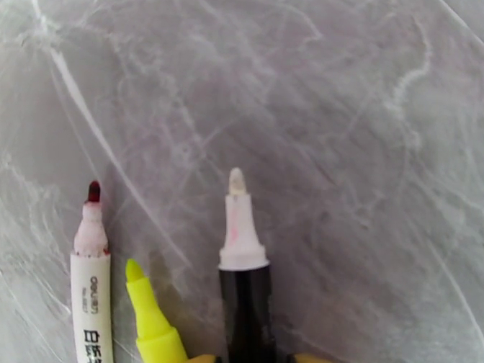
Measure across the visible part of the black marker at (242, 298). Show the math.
True size: about 1.2 cm
Edge pixels: (224, 300), (269, 296)
Apparent size = sqrt((269 - 224)^2 + (300 - 296)^2) = 45 px
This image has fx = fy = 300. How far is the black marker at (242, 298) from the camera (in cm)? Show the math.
Depth = focal length * true size / apparent size = 300 * 1.2 / 45 = 8.0 cm
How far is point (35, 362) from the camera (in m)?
0.12
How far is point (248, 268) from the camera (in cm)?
7.7
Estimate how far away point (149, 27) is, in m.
0.09
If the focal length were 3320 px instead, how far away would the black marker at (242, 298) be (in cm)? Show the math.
Depth = focal length * true size / apparent size = 3320 * 1.2 / 45 = 88.5 cm
